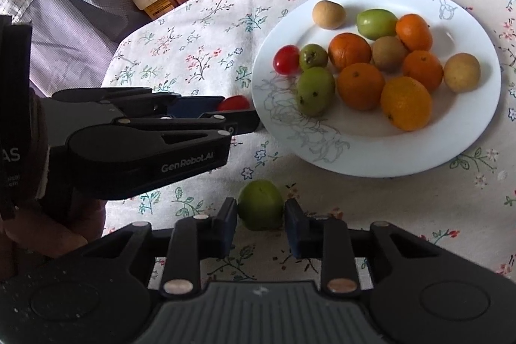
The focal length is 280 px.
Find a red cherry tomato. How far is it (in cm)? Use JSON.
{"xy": [287, 57], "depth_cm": 21.6}
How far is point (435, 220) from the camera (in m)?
0.135
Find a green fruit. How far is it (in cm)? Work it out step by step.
Location: (260, 199)
Edge pixels: (260, 180), (260, 230)
Apparent size = 230 - 180 = 50 px
Physical size: about 2.7 cm
Distance from the camera = focal length * physical size / apparent size = 280 * 2.7 / 50 = 15.1 cm
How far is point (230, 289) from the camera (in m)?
0.056
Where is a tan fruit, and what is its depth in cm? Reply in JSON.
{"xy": [461, 69], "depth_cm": 14.2}
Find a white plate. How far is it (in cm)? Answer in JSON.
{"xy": [349, 142], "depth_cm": 17.4}
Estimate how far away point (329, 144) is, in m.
0.178
